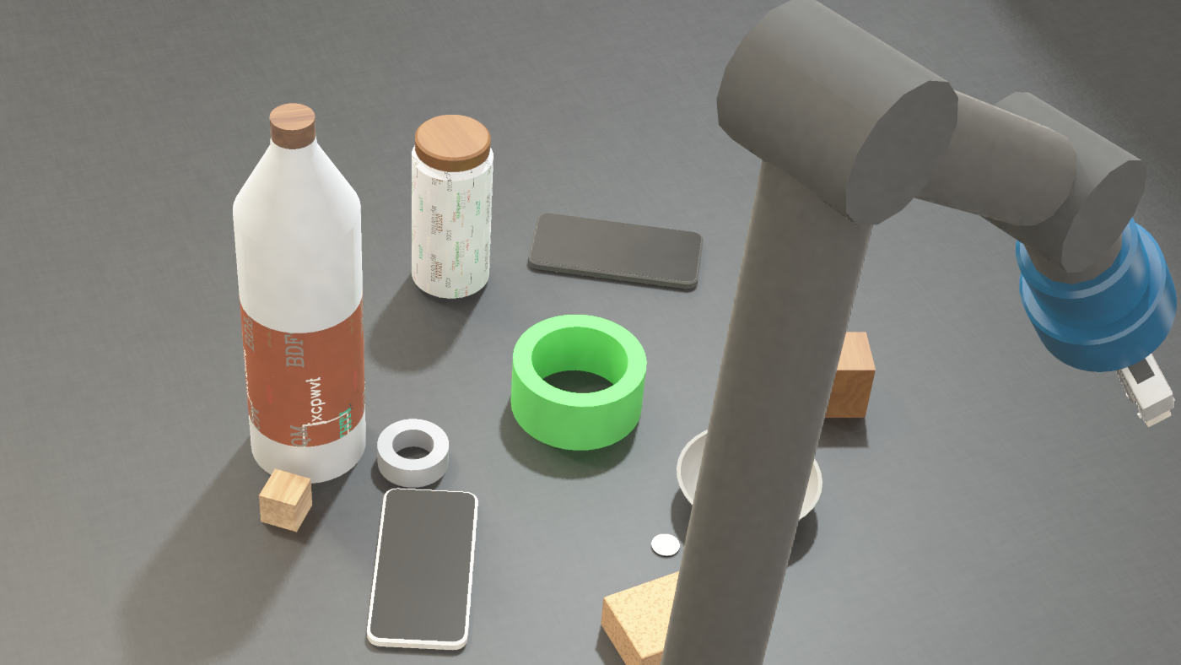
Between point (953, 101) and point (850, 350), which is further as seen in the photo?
point (850, 350)

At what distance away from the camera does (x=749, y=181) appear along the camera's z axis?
180.7 centimetres

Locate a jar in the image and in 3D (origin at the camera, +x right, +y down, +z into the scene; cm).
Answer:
(451, 206), at (-11.1, -10.1, 159.0)

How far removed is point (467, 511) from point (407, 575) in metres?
0.075

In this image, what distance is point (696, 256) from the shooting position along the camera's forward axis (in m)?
1.712

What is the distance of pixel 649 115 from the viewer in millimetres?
1873

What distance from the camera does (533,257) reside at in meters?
1.698

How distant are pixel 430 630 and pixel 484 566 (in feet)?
0.253

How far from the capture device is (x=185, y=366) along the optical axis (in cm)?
158.6

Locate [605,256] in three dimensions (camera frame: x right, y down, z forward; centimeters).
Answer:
(1.3, -6.5, 170.4)

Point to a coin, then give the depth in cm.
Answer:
(665, 545), 147.4 cm

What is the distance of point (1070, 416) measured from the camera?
1.606m

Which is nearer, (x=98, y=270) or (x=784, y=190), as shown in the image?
(x=784, y=190)

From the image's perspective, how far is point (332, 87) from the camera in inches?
73.82

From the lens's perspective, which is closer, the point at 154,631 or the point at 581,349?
the point at 154,631

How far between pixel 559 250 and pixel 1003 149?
84.4 cm

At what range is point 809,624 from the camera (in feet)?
4.691

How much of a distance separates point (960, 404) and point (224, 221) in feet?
2.122

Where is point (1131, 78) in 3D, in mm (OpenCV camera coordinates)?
(537, -252, 1967)
